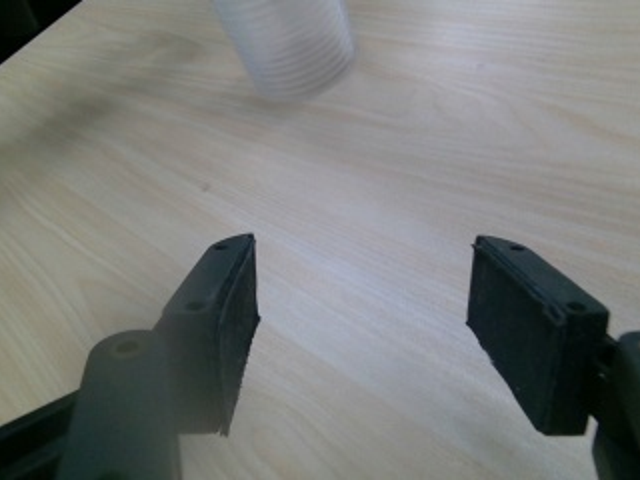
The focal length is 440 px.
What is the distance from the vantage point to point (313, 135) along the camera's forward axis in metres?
0.239

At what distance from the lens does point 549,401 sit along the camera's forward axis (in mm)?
73

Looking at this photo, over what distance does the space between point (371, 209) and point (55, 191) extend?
225 mm

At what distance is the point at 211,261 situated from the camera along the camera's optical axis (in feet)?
0.292

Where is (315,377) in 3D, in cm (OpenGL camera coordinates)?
(-0.2, -5.1, -16.1)

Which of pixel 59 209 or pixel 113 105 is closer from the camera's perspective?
pixel 59 209

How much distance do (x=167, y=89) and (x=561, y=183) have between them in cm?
27.4

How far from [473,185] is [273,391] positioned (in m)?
0.118

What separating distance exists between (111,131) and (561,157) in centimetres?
28.9

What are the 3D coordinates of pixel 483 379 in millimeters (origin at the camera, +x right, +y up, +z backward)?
(54, -46, -142)

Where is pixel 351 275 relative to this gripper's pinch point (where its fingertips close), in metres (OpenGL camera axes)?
(0.003, -0.008, -0.069)

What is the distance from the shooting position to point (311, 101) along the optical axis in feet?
0.840

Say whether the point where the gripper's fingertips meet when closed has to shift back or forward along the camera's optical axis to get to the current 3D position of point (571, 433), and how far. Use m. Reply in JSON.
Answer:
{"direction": "back", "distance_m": 0.037}

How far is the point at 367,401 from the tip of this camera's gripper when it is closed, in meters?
0.063

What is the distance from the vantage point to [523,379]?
0.081 metres

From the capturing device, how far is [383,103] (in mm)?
235

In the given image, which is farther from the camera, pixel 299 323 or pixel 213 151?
pixel 213 151

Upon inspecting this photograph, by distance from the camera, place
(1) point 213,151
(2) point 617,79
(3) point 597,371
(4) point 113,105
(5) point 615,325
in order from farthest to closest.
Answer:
(4) point 113,105 > (1) point 213,151 > (2) point 617,79 > (5) point 615,325 > (3) point 597,371

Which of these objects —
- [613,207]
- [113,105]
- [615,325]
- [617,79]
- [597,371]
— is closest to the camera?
[597,371]

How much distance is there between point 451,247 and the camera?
17.3 cm

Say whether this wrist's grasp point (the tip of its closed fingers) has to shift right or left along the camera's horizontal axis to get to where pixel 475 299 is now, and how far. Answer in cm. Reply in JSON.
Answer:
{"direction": "right", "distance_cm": 2.7}

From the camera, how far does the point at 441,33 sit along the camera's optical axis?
253 millimetres

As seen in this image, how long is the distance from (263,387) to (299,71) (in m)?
0.172

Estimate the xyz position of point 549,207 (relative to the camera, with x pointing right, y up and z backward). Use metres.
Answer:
(0.090, 0.013, -0.169)

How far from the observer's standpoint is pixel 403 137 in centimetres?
21.5

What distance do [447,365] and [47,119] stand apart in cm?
37.4
